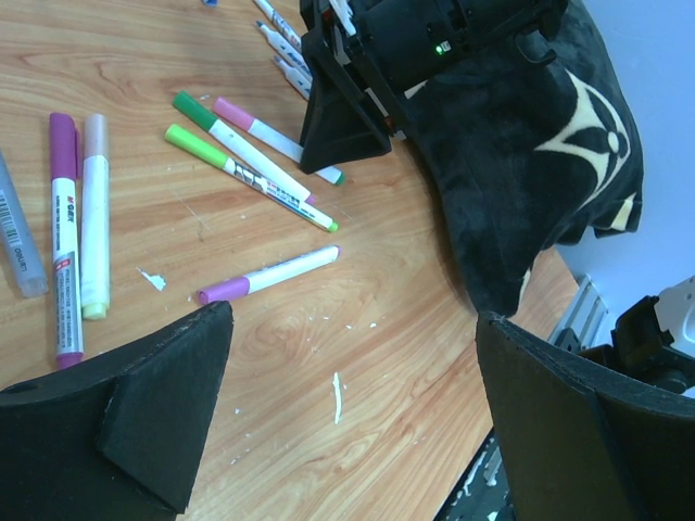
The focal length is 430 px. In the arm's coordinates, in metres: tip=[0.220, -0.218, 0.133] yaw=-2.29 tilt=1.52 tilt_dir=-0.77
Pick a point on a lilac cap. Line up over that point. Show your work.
Lilac cap: at (235, 288)
Going straight down, the gripper lands at: (208, 401)
Offset right in the picture ≈ -0.003 m
Offset up in the picture ≈ 0.066 m
Picture right, in the arm's axes = (cos(yaw), sin(yaw)) = (cos(-2.29), sin(-2.29)) = (-0.659, -0.752)
Picture up, in the arm's axes = (-sin(yaw), cos(yaw)) = (0.752, -0.659)
Move = offset right × picture right + offset up × picture up = -0.003 × (-0.659, -0.752) + 0.066 × (0.752, -0.659) = (0.052, -0.041) m
New position = tip + move = (0.220, -0.218) + (0.052, -0.041) = (0.272, -0.259) m
Distance to move = √(0.052² + (-0.041)²) = 0.066 m
Lined up before the move (within 0.02 m)? 0.066 ≥ 0.02, so no
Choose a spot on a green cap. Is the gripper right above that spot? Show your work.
Green cap: at (203, 118)
Going straight down, the gripper lands at: (208, 401)
Offset right in the picture ≈ -0.054 m
Offset up in the picture ≈ 0.186 m
Picture right, in the arm's axes = (cos(yaw), sin(yaw)) = (cos(-2.29), sin(-2.29)) = (-0.659, -0.752)
Picture up, in the arm's axes = (-sin(yaw), cos(yaw)) = (0.752, -0.659)
Move = offset right × picture right + offset up × picture up = -0.054 × (-0.659, -0.752) + 0.186 × (0.752, -0.659) = (0.175, -0.082) m
New position = tip + move = (0.220, -0.218) + (0.175, -0.082) = (0.395, -0.300) m
Distance to move = √(0.175² + (-0.082)²) = 0.193 m
Lined up (within 0.02 m)? 0.193 ≥ 0.02, so no
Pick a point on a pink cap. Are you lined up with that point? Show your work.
Pink cap: at (225, 109)
Going straight down, the gripper lands at: (208, 401)
Offset right in the picture ≈ -0.043 m, after correcting for the viewing angle (in raw pixels, the point is right of the landing spot)
Offset up in the picture ≈ 0.207 m
Picture right, in the arm's axes = (cos(yaw), sin(yaw)) = (cos(-2.29), sin(-2.29)) = (-0.659, -0.752)
Picture up, in the arm's axes = (-sin(yaw), cos(yaw)) = (0.752, -0.659)
Move = offset right × picture right + offset up × picture up = -0.043 × (-0.659, -0.752) + 0.207 × (0.752, -0.659) = (0.184, -0.104) m
New position = tip + move = (0.220, -0.218) + (0.184, -0.104) = (0.404, -0.322) m
Distance to move = √(0.184² + (-0.104)²) = 0.211 m
Lined up (within 0.02 m)? 0.211 ≥ 0.02, so no
